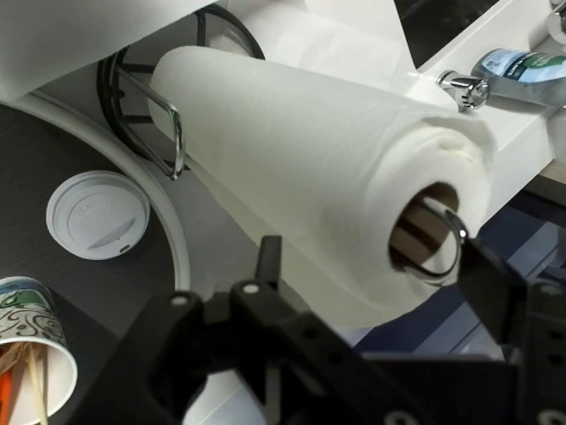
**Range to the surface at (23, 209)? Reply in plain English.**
Its depth is about 15 inches.

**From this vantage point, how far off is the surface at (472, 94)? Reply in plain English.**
22 inches, roughly.

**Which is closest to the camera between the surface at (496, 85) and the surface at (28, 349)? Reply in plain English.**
The surface at (28, 349), by the look of it.

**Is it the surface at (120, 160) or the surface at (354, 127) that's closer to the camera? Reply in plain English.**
The nearer one is the surface at (354, 127).

